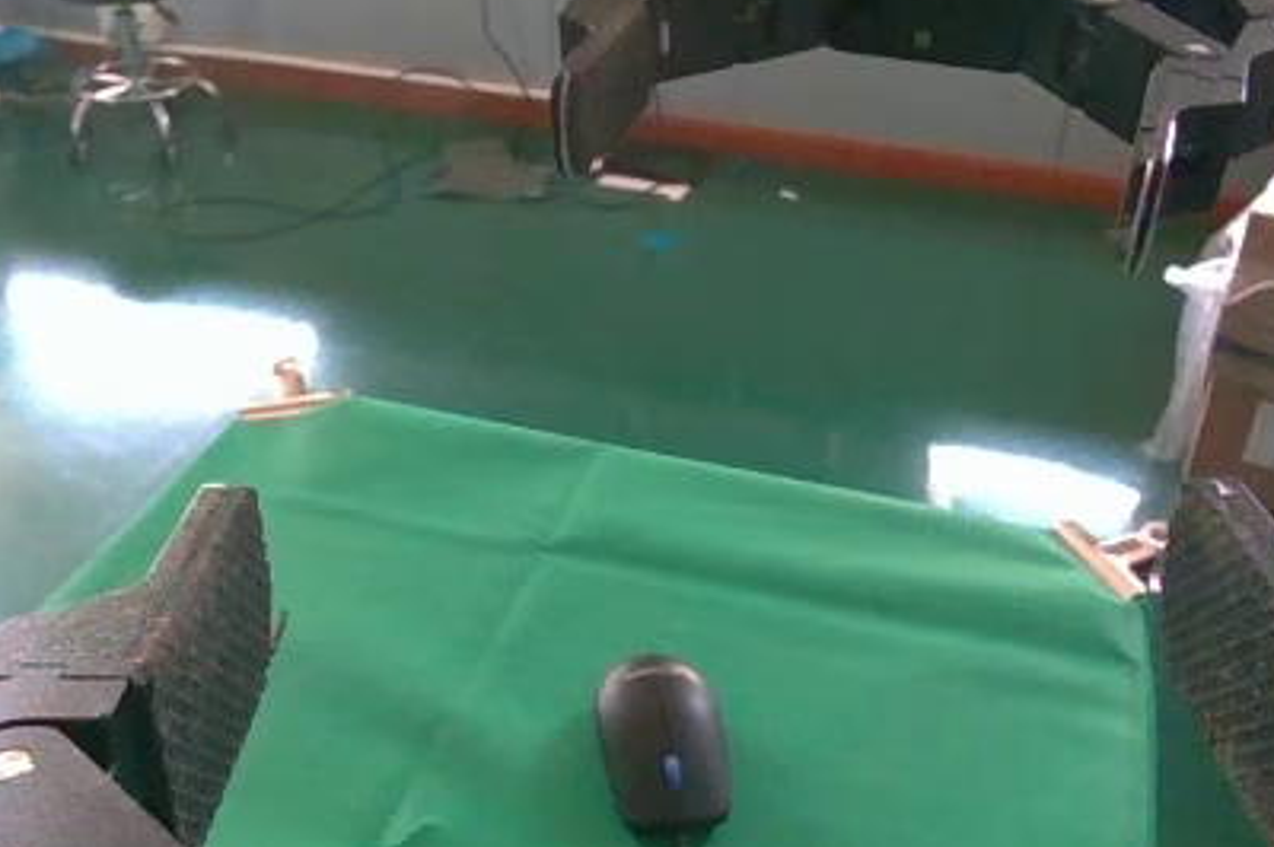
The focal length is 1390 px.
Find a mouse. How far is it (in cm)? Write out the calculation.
Location: (654, 705)
Edges: (606, 757), (725, 732)
Apparent size = √((725 - 606)² + (757 - 732)²) = 122 px
Actual size ≈ 6.0 cm
Distance from the camera = focal length · actual size / apparent size = 1390 · 6.0 / 122 = 68.4 cm
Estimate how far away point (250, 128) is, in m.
3.804
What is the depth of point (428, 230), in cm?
330.0
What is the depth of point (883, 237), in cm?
331.5
